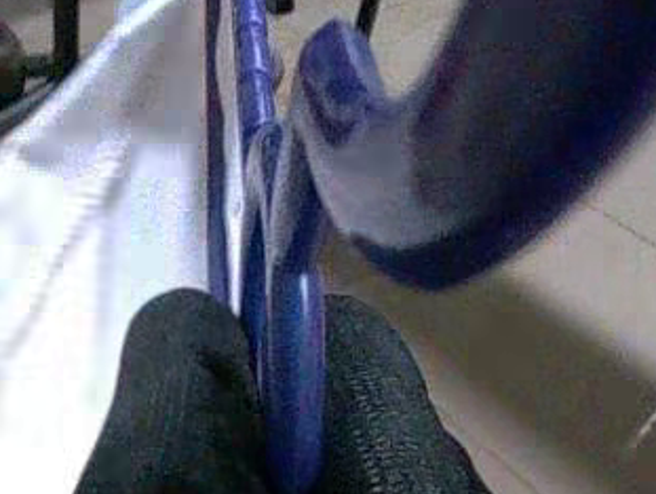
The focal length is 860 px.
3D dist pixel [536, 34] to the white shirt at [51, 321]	11 centimeters.
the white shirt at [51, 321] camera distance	13 centimeters.
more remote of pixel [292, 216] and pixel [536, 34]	Pixel [292, 216].
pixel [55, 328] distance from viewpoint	13 centimeters.
